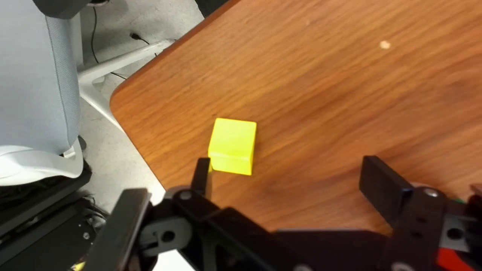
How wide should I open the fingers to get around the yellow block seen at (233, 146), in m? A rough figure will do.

0.03 m

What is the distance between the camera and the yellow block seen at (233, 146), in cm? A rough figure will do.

18 cm

